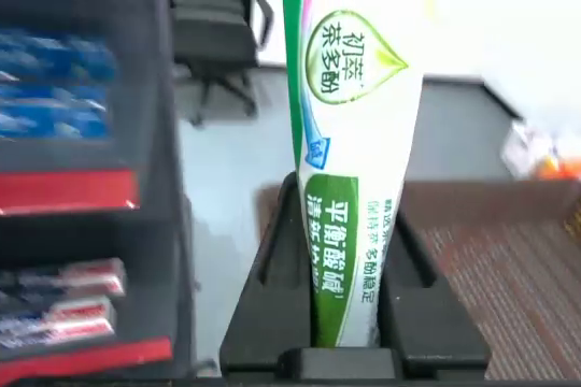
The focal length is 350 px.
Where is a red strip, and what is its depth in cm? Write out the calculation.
Pixel: (4, 194)
Edge pixels: (51, 172), (52, 211)
Apparent span = √((52 − 51)² + (211 − 172)²) = 39 px
Actual span ≈ 4.2 cm
Depth = focal length × actual span / apparent span = 350 × 4.2 / 39 = 37.7 cm
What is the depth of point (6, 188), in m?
0.35
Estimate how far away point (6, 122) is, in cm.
36.0
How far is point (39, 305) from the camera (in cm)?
65.7
